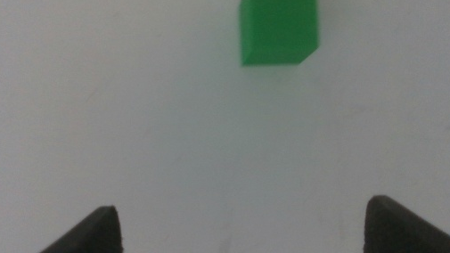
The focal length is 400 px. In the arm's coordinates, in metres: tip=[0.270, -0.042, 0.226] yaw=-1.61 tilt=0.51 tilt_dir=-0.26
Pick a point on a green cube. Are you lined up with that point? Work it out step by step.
Green cube: pixel (279, 4)
Going straight down, the gripper lands at: (213, 196)
Gap right in the picture ~ 0.049 m
Gap up in the picture ~ 0.135 m
Picture right, in the arm's axes = (cos(yaw), sin(yaw)) = (cos(-1.61), sin(-1.61)) = (-0.039, -0.999)
Picture up, in the arm's axes = (-sin(yaw), cos(yaw)) = (0.999, -0.039)
Move = gap right * picture right + gap up * picture up = 0.049 * (-0.039, -0.999) + 0.135 * (0.999, -0.039) = (0.133, -0.054) m
New position = tip + move = (0.270, -0.042) + (0.133, -0.054) = (0.403, -0.096) m
Distance to move = sqrt(0.133**2 + (-0.054)**2) = 0.144 m
Lined up (within 0.02 m)? 0.144 >= 0.02, so no
